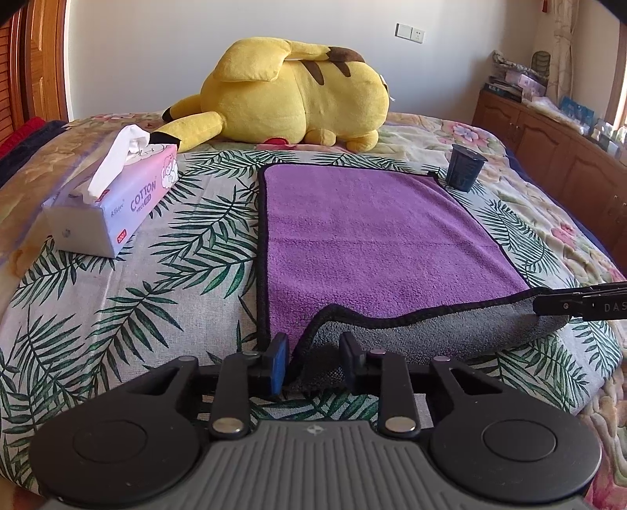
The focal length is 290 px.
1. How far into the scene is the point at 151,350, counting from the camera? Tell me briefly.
The depth is 15.5 cm.
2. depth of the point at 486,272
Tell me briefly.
Approximately 26.7 cm.
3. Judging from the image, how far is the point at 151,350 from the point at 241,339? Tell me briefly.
Around 5.9 cm.
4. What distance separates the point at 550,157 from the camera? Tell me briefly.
Approximately 100.8 cm.
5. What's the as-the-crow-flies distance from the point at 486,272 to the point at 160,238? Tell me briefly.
Best guess: 32.6 cm.
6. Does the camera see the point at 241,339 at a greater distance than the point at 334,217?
nope
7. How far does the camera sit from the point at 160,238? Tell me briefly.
About 24.5 cm.
